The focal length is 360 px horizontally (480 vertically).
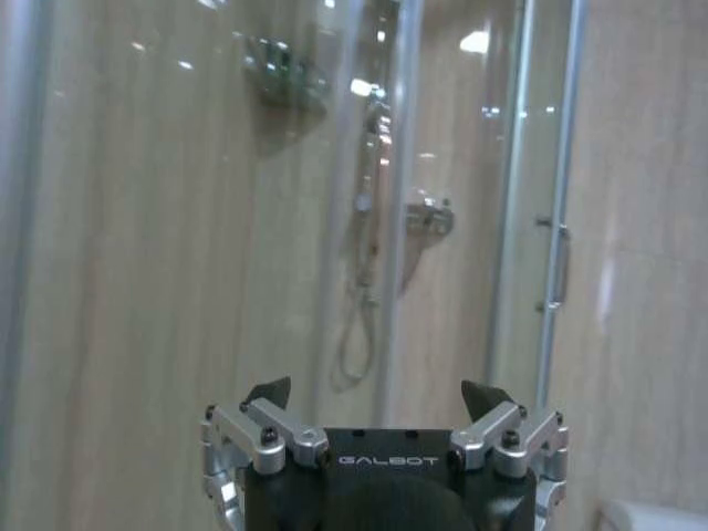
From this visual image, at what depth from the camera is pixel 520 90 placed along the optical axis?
1.187m

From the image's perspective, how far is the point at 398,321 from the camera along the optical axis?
3.939 ft

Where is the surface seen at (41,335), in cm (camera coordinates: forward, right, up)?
(44.1, -38.8, -6.2)

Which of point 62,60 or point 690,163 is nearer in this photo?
point 62,60

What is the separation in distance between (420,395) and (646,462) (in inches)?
29.56

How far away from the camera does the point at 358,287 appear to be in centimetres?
120.6

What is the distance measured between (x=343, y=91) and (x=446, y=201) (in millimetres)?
445

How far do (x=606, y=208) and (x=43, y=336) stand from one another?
1445 millimetres

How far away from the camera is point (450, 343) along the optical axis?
3.915 ft

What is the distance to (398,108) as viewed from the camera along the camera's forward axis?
1.220 metres

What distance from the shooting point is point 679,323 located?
3.875 ft

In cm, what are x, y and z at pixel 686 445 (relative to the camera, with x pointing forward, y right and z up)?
(116.8, 106.4, -43.1)

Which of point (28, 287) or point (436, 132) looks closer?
point (28, 287)

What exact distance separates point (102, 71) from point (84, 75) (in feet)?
0.075

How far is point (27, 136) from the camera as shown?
1.409ft

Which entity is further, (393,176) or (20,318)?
(393,176)

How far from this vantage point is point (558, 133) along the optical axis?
771mm

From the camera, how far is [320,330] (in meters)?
1.204

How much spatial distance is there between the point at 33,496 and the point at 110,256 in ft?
0.783

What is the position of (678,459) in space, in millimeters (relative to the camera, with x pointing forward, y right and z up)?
(1167, 1039, -466)

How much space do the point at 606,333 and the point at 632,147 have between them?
1.547 ft
